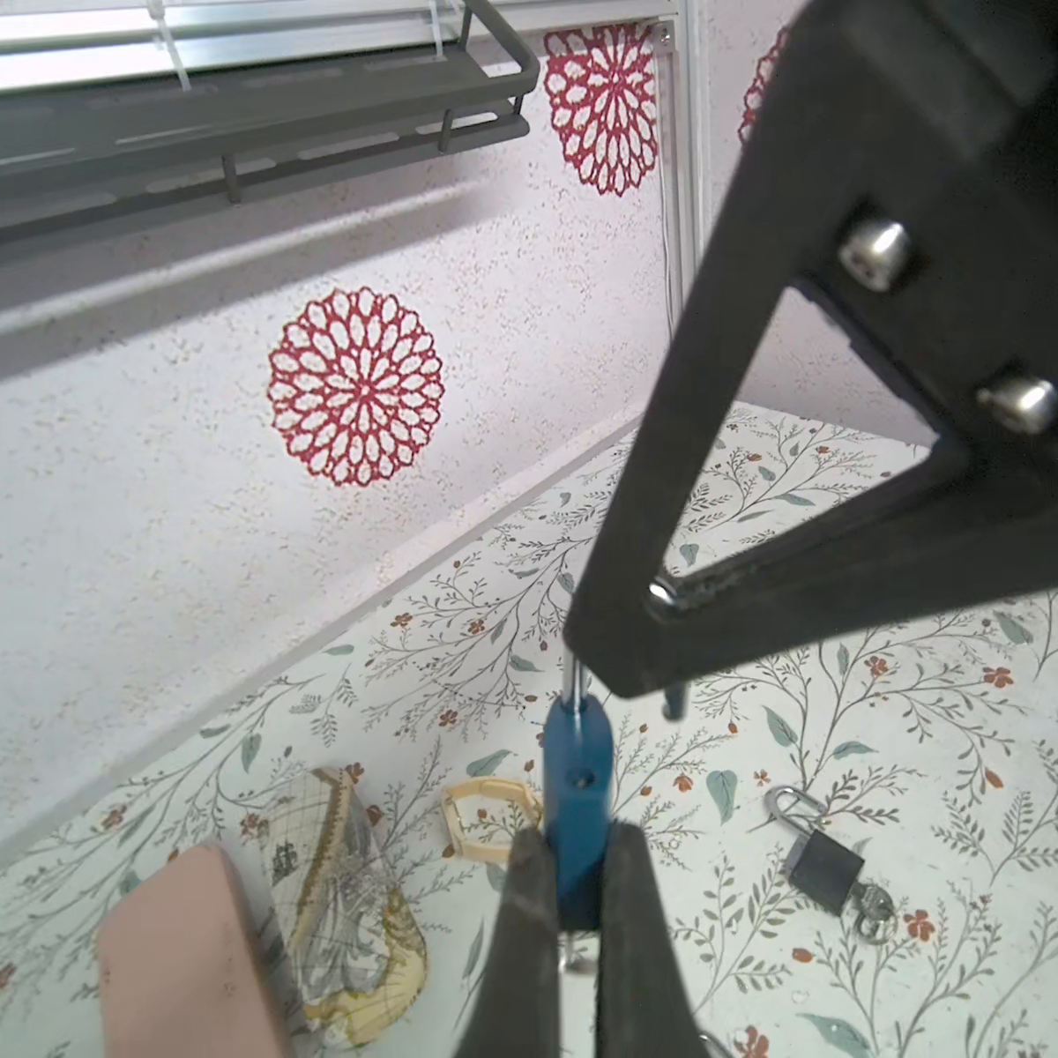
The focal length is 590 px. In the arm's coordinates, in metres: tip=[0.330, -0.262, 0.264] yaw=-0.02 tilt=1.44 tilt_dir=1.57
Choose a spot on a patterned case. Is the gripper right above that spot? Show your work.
Patterned case: at (344, 916)
Going straight down, the gripper lands at: (579, 865)
Offset right in the image ~ -0.160 m
Offset up in the image ~ 0.103 m, ignoring height (the point only appears below the landing spot because of the viewpoint)
Image right, in the arm's axes = (cos(yaw), sin(yaw)) = (cos(-0.02), sin(-0.02)) = (1.000, -0.020)
Image up, in the arm's axes = (-sin(yaw), cos(yaw)) = (0.020, 1.000)
Move = offset right * image right + offset up * image up = -0.160 * (1.000, -0.020) + 0.103 * (0.020, 1.000) = (-0.158, 0.106) m
New position = tip + move = (0.330, -0.262) + (-0.158, 0.106) = (0.172, -0.156) m
Distance to move = sqrt((-0.158)**2 + 0.106**2) = 0.190 m
Lined up (within 0.02 m)? 0.190 >= 0.02, so no
